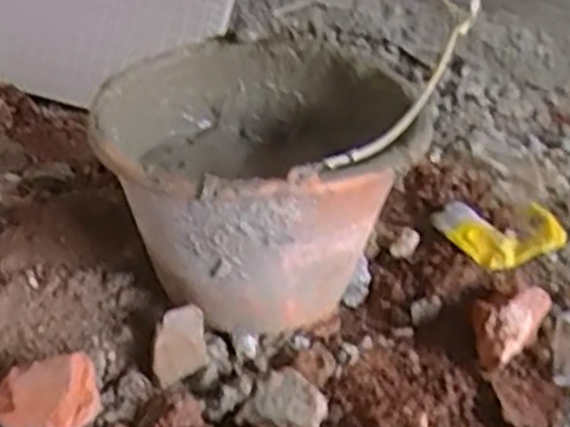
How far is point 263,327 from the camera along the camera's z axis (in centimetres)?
74.5

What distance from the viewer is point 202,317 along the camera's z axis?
0.722 metres

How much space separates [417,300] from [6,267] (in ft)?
1.348

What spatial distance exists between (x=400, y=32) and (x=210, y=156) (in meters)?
0.545

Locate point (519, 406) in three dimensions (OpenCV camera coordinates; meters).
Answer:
(0.199, 0.164, 0.703)

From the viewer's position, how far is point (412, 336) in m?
0.773

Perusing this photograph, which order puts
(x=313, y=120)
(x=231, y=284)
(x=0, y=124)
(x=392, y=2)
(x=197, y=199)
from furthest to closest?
1. (x=392, y=2)
2. (x=0, y=124)
3. (x=313, y=120)
4. (x=231, y=284)
5. (x=197, y=199)

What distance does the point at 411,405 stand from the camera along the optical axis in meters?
0.699

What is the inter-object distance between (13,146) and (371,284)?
47.7 cm

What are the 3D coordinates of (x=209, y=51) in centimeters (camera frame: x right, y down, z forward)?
(-7.2, -15.5, 79.0)

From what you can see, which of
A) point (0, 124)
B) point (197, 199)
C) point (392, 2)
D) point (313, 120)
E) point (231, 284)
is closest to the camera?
point (197, 199)

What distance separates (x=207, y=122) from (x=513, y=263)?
1.175ft

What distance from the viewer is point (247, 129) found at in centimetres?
84.6

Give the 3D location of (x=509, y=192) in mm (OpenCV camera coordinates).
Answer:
(269, -24, 1010)

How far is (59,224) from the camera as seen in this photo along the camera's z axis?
86.4cm

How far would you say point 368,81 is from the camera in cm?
79.2

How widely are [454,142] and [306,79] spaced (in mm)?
364

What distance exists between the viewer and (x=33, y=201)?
915 millimetres

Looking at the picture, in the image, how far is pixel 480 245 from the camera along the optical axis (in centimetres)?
88.8

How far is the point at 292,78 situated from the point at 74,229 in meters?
0.279

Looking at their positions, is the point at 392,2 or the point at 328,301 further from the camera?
the point at 392,2

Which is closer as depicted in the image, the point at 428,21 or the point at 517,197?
the point at 517,197

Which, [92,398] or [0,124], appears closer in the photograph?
[92,398]
